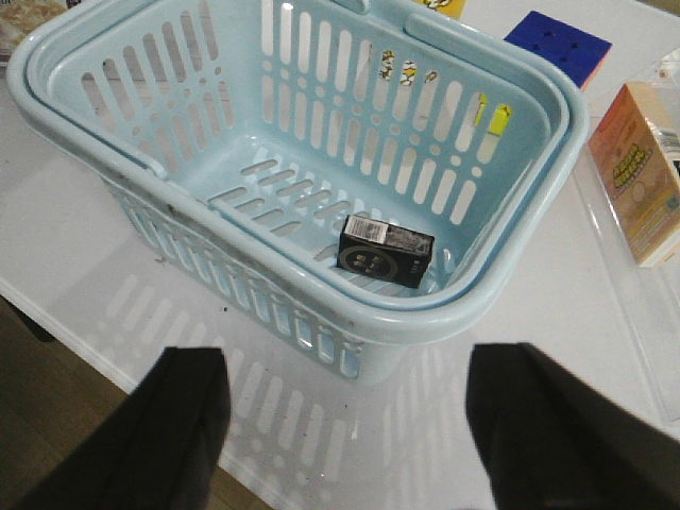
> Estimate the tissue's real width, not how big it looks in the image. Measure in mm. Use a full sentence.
The estimated width of the tissue is 72 mm.
